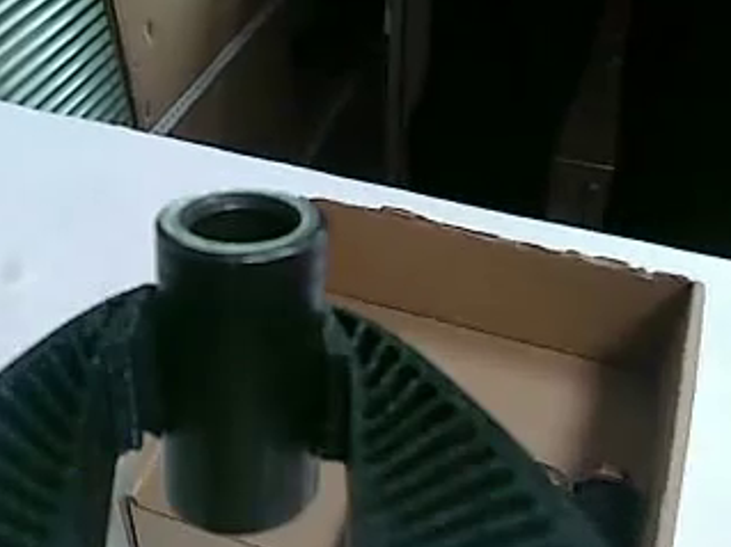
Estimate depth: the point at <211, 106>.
139.4 cm
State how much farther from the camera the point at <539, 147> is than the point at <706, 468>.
64.4 cm
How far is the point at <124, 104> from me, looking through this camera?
123.0 cm
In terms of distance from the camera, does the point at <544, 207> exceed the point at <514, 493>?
yes
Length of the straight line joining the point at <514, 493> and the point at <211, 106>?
133.5 cm
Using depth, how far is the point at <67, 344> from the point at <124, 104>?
115.5 cm
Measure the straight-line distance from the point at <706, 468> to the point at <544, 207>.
73.9 cm
